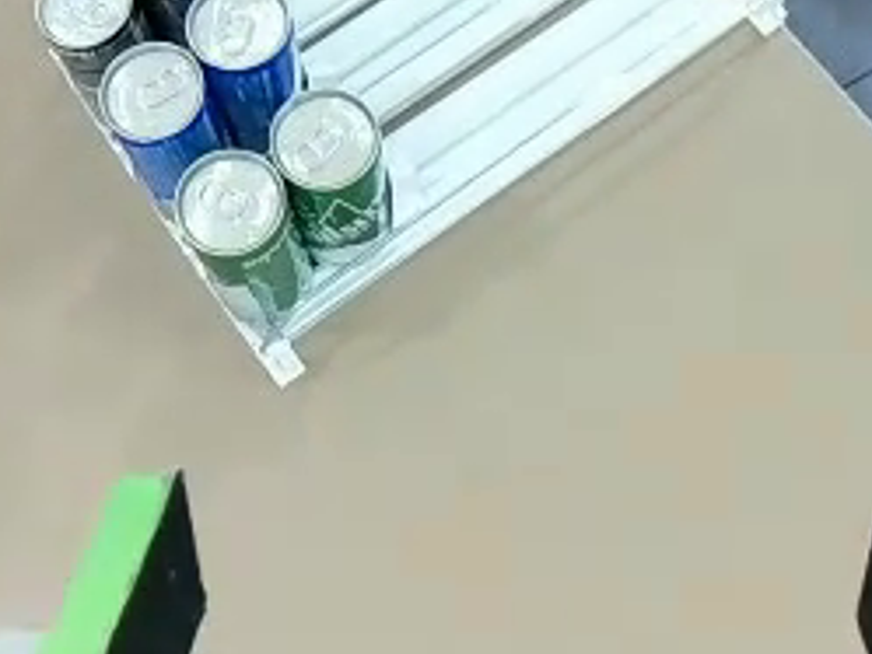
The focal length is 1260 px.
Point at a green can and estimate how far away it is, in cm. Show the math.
Pixel: (327, 148)
Endpoints: (290, 187), (383, 158)
Size in the image = sqrt((383 - 290)^2 + (187 - 158)^2) = 97 px
True size: about 4.5 cm
Depth = focal length * true size / size in the image = 1260 * 4.5 / 97 = 58.5 cm
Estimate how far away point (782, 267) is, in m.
0.71
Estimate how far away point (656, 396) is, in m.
0.68
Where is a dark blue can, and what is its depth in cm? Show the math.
Pixel: (155, 113)
Endpoints: (128, 55), (192, 163)
Size in the image = sqrt((192 - 128)^2 + (163 - 55)^2) = 126 px
True size: about 6.1 cm
Depth = focal length * true size / size in the image = 1260 * 6.1 / 126 = 61.0 cm
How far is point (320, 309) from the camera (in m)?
0.69
